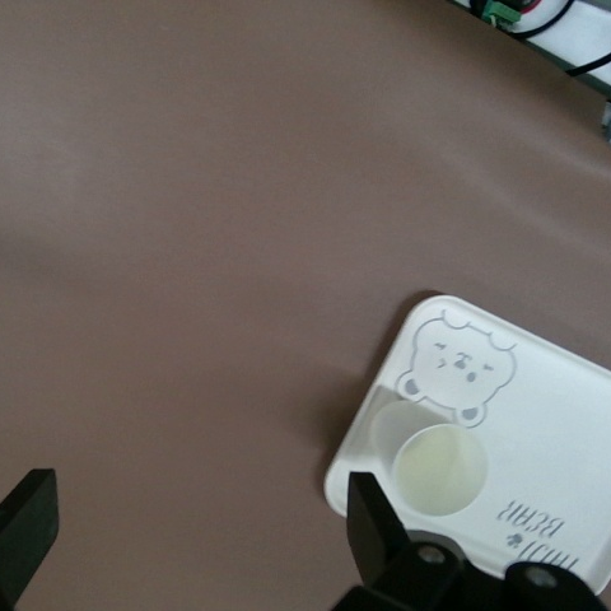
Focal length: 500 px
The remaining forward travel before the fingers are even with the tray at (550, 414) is 11 inches.
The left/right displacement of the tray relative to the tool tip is 12 inches right.
